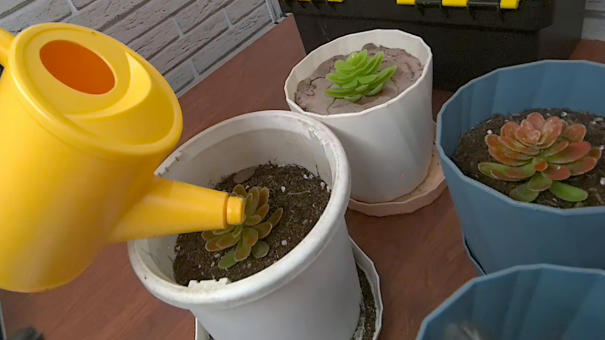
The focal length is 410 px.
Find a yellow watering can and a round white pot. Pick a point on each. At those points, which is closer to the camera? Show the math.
Yellow watering can: pixel (57, 161), depth ≈ 18.2 cm
Round white pot: pixel (290, 312), depth ≈ 26.3 cm
Comparison: 18.2 < 26.3
Closer: yellow watering can
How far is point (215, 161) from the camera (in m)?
0.375
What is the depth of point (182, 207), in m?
0.229
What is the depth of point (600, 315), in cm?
19.4
